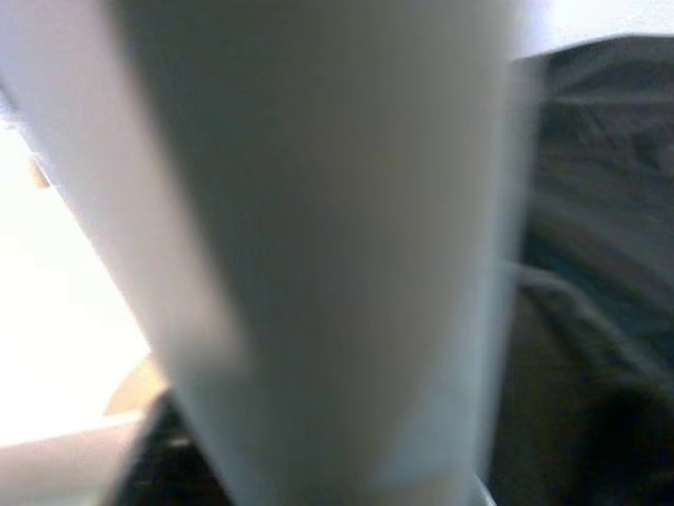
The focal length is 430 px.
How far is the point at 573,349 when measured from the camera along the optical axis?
61 millimetres

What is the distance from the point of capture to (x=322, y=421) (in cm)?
6.3

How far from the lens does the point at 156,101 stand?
43mm

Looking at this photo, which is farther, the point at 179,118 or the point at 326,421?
the point at 326,421

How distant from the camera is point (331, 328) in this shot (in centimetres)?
5.3

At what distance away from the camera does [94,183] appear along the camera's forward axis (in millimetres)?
60

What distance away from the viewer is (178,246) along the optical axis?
5.3 cm

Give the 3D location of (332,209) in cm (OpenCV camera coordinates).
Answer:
(-0.1, -0.4, 4.8)

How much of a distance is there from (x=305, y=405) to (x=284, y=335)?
0.014m

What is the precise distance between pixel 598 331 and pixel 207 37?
64 millimetres

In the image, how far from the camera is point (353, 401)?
0.200 feet

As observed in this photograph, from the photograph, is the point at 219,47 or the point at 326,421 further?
the point at 326,421

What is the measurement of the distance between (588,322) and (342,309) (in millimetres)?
40

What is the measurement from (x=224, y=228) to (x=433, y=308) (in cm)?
2.9

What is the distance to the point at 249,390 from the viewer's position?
0.060 meters

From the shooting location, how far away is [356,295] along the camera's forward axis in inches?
2.02

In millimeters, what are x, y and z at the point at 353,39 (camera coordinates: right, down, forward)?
(2, -19, 39)

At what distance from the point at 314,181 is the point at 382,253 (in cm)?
1.2

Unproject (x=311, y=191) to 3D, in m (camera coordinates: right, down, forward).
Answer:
(-0.003, -0.006, 0.046)

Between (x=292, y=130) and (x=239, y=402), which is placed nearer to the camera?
(x=292, y=130)
